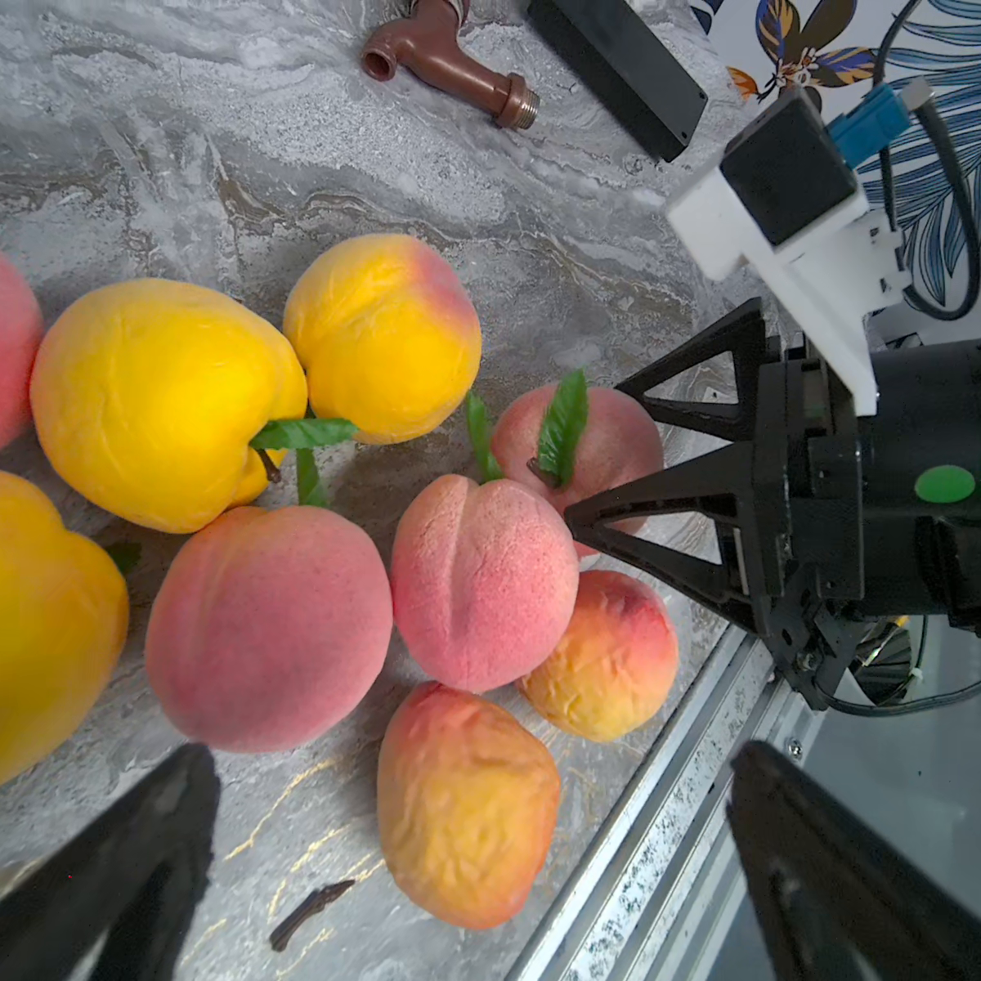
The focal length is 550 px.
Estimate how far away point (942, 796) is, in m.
0.40
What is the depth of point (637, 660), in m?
0.22
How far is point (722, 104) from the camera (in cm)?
47.8
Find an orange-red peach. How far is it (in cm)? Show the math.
Position in the image: (466, 774)
Edges: (378, 781), (551, 839)
Apparent size = √((551 − 378)² + (839 − 781)²) = 182 px
True size ≈ 6.3 cm
Distance = focal length × true size ÷ apparent size = 550 × 6.3 ÷ 182 = 19.0 cm
